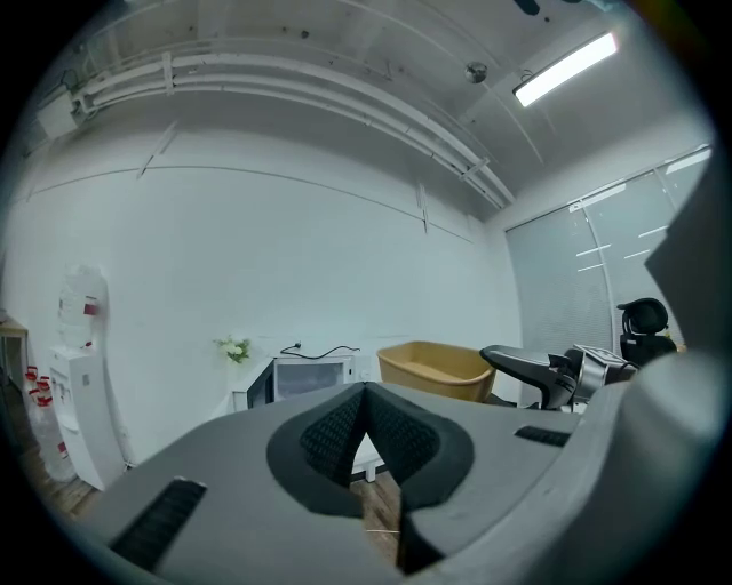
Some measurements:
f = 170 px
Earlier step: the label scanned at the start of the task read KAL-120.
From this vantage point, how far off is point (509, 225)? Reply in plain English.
225 cm.

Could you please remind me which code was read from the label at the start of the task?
KAL-120

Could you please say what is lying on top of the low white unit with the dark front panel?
A black cable

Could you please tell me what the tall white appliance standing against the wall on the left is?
It is a water dispenser.

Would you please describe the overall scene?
This is a wide fisheye view of an indoor room with plain white walls, pipes along the top and a lit ceiling lamp. A grey and black gripper fills the foreground, with a yellowish tub beyond it. Glass panels and a black chair are on the right.

